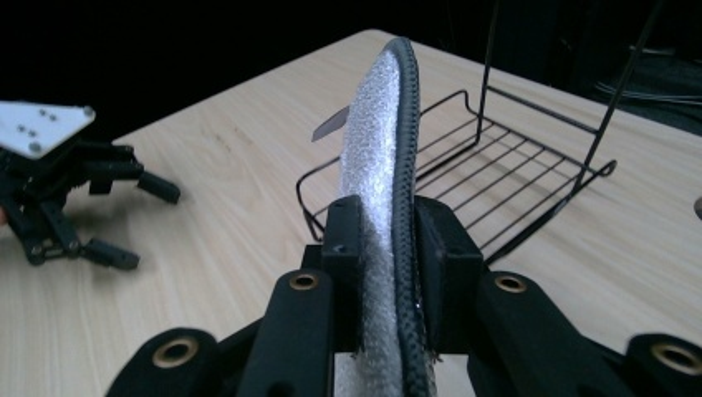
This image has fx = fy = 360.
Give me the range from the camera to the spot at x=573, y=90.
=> 139.0 centimeters
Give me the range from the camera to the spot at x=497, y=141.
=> 36.6 centimeters
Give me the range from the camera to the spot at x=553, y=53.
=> 129.6 centimeters
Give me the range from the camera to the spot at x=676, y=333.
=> 21.7 centimeters
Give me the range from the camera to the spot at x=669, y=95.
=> 147.8 centimeters
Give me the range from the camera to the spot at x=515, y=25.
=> 128.0 centimeters
